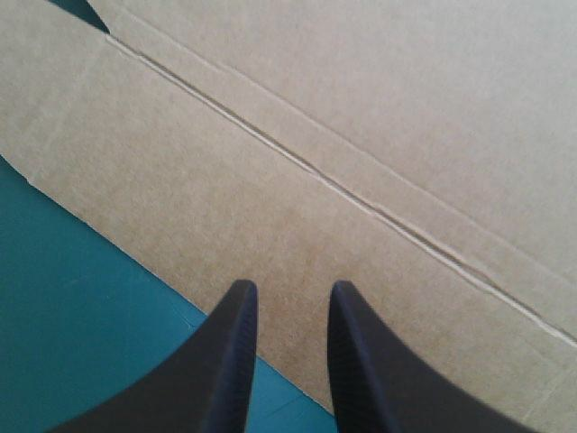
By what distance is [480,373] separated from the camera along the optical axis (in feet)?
0.732

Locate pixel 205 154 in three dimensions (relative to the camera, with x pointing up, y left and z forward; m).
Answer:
(0.023, 0.047, 0.253)

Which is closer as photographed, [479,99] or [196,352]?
[196,352]

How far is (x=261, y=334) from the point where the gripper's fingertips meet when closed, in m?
0.121

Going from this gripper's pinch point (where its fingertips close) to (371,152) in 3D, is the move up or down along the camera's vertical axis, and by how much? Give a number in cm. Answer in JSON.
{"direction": "up", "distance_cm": 5.6}

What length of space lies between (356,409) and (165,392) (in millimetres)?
35

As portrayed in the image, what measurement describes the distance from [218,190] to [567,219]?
184 mm

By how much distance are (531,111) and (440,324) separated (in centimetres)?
12.4

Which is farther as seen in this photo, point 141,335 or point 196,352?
point 141,335

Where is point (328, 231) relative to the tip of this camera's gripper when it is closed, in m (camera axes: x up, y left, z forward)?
(0.013, -0.021, 0.118)

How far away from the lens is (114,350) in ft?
0.794

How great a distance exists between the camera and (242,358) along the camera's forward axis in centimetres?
9.4

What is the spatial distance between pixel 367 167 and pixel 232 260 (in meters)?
0.090

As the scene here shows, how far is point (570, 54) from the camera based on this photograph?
24.7 centimetres

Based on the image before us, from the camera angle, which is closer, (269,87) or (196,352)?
(196,352)

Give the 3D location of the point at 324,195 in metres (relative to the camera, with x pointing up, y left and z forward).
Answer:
(0.000, -0.020, 0.244)

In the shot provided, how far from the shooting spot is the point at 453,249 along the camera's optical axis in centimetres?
23.4

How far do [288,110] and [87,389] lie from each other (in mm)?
187

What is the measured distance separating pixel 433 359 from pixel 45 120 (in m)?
0.254

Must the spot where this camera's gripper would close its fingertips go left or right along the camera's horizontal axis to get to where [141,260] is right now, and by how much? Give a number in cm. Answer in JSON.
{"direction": "left", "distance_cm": 8.2}

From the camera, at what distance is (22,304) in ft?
0.821

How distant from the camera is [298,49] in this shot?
0.263 metres

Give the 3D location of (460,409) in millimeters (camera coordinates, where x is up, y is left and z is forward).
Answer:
(-31, -25, 66)

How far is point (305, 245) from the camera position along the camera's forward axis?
23.9 cm

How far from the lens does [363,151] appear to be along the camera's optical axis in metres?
0.247
